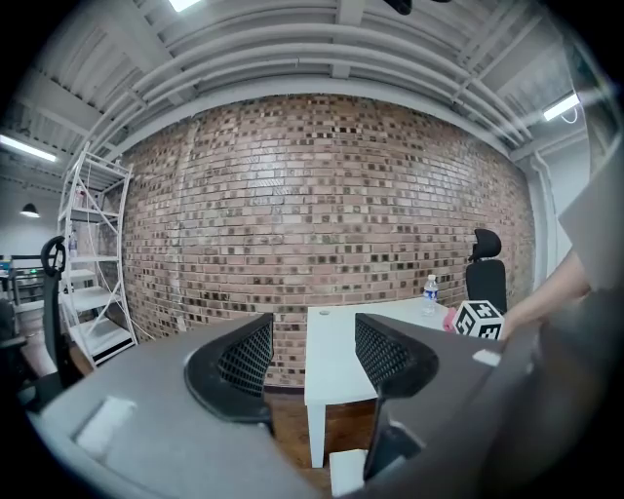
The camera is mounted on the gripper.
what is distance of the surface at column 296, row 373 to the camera Approx. 32.5 inches.
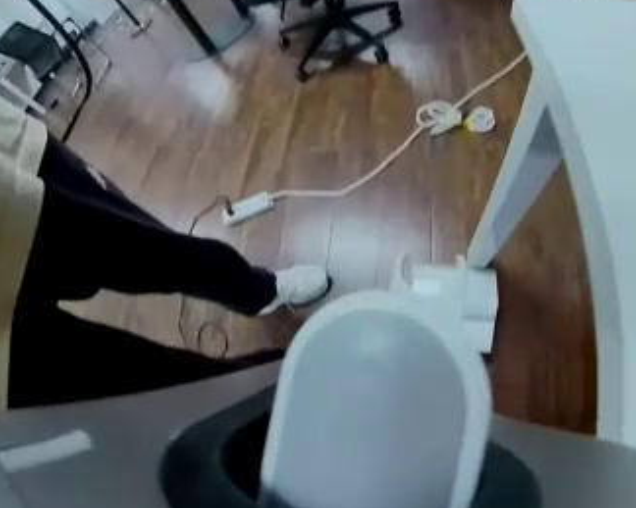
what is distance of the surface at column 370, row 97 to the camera Approx. 42.3 inches.
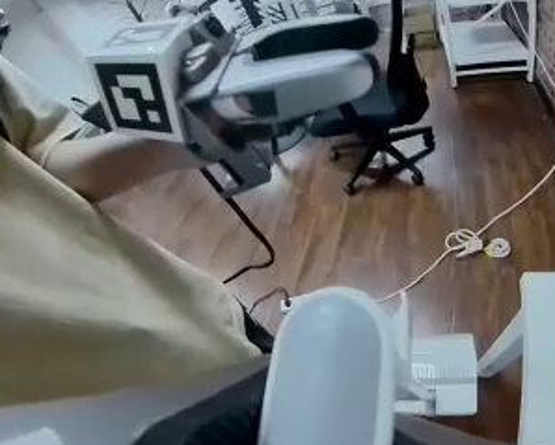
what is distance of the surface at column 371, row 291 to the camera Approx. 45.8 inches.
